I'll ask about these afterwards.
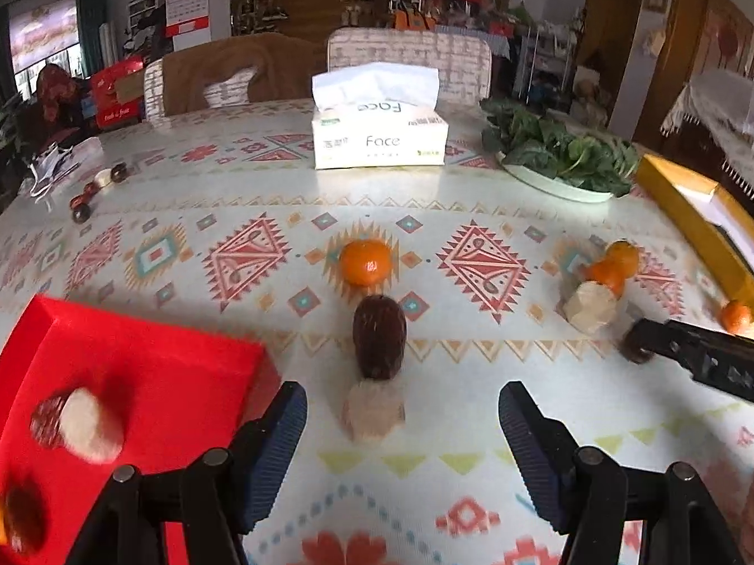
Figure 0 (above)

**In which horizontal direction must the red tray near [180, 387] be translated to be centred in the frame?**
right

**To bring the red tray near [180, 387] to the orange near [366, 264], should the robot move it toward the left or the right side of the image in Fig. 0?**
right

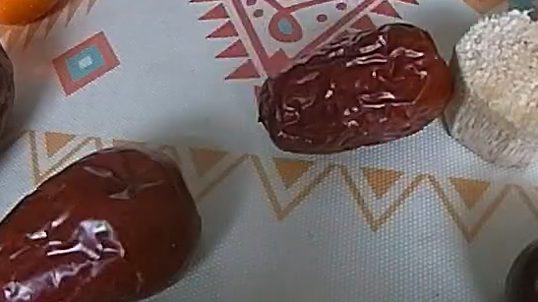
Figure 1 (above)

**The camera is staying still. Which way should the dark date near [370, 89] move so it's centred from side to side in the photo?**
left

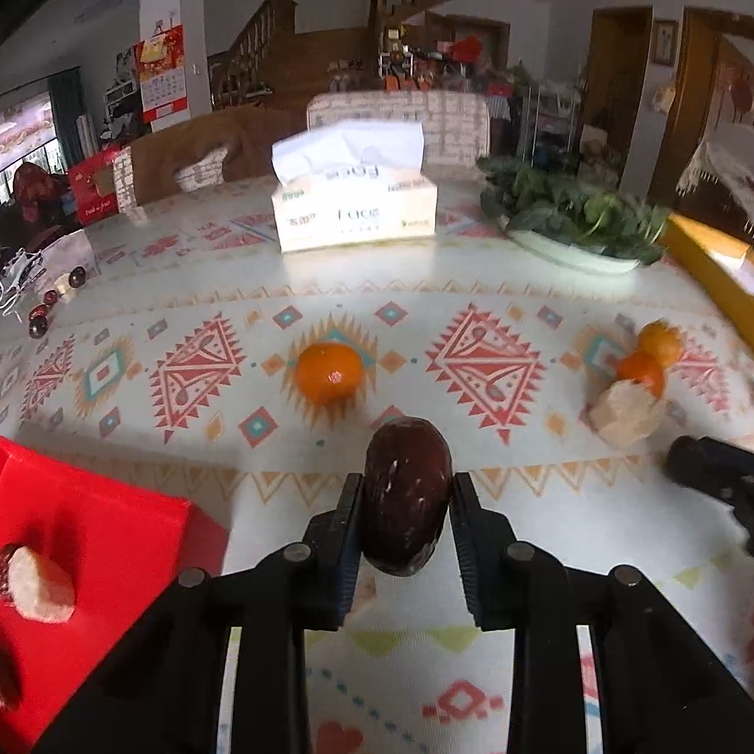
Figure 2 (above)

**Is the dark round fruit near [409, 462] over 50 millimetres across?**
nope

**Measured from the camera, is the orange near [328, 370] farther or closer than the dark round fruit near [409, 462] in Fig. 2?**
farther

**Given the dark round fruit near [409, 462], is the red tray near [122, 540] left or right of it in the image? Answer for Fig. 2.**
left

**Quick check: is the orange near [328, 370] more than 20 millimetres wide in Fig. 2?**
yep

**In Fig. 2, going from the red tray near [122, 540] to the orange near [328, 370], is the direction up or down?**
up

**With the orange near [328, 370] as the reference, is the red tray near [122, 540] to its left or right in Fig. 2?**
left

